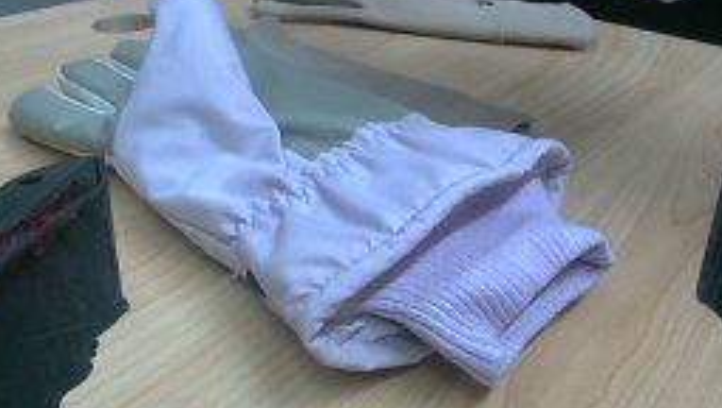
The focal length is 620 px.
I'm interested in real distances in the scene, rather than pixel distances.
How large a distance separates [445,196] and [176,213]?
0.095 metres

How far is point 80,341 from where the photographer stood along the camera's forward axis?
82 mm

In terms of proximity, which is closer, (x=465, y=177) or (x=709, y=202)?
(x=465, y=177)

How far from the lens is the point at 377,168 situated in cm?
19.6

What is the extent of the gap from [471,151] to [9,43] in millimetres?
359

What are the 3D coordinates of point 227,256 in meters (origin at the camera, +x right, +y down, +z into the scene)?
(-0.043, 0.017, 0.200)

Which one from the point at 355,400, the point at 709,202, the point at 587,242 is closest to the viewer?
the point at 355,400

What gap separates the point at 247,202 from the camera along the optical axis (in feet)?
0.659

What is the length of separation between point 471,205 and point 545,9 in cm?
32.5

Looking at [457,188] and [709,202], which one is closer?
[457,188]

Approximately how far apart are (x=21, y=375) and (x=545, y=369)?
0.141 metres

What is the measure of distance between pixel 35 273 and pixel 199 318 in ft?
0.402

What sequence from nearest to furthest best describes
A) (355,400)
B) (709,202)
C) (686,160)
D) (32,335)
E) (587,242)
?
1. (32,335)
2. (355,400)
3. (587,242)
4. (709,202)
5. (686,160)

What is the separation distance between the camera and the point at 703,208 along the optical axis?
0.806 ft

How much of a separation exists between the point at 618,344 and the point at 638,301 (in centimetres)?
2.3

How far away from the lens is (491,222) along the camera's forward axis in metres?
0.181

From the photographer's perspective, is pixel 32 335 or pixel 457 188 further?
pixel 457 188

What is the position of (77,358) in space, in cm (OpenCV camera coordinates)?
(-3.8, 2.0, 8.2)

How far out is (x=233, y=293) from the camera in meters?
0.201

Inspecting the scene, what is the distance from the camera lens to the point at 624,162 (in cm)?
27.6

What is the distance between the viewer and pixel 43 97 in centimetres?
27.8

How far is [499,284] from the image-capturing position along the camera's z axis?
16.8 cm

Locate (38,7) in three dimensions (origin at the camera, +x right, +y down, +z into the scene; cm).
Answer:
(-84.0, -51.1, 154.6)
